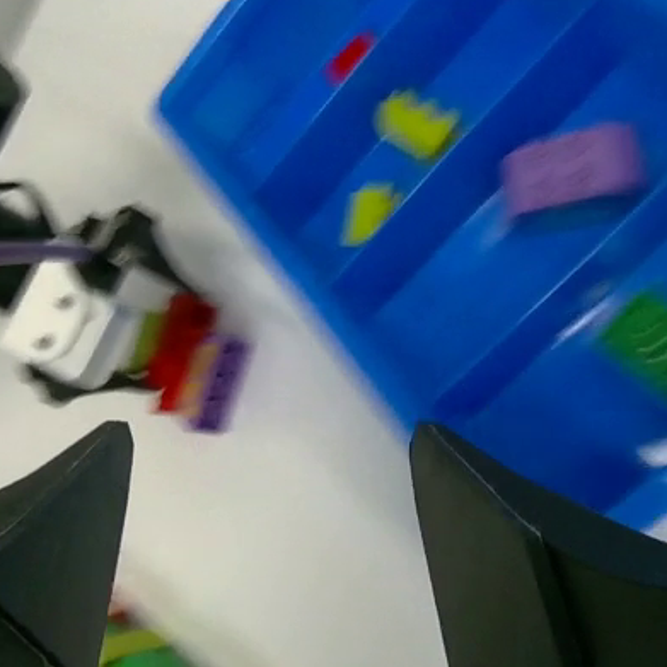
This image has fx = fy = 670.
[request] Tell me how much farther the gripper must advance to line up with the tray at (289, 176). (in inches) Number only.
[reply] 9.6
[request] How far does the tray sit to either side of the jaws, in inches? Number only. Positive means right.
[reply] +0.3
